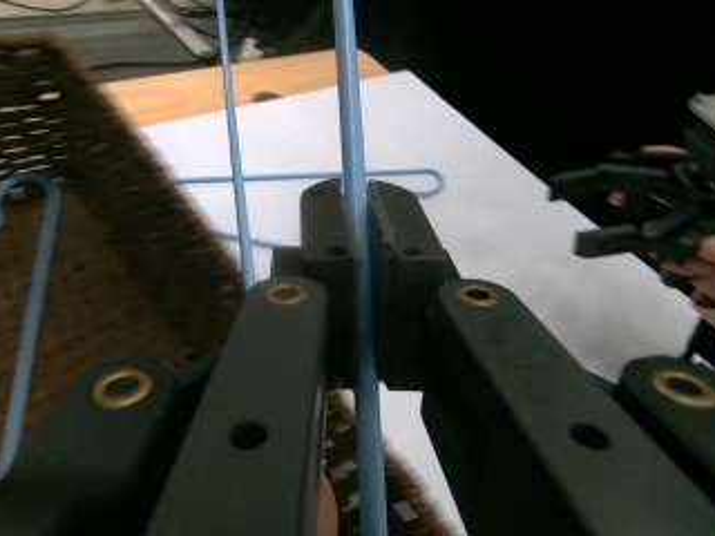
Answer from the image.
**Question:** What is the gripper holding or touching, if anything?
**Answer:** It is holding a thin blue rod or wire between its jaws.

**Question:** distance camera point <396, 260>
[cm] Return JSON.
**Answer:** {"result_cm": 8.7}

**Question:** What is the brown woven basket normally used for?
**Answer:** Storing or carrying things

**Question:** Which one is farther, camera-wise: point <655, 304> or point <452, 284>? Return JSON.
**Answer:** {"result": "point <655, 304>"}

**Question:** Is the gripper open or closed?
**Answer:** Closed around an object

**Question:** Find the real distance, not the image one, between the basket seen at <110, 224> and point <396, 260>. [cm] Return JSON.
**Answer:** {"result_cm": 31.5}

**Question:** Which of point <372, 112> and the basket seen at <110, 224> is at the front, depth-wise? Return JSON.
**Answer:** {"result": "basket seen at <110, 224>"}

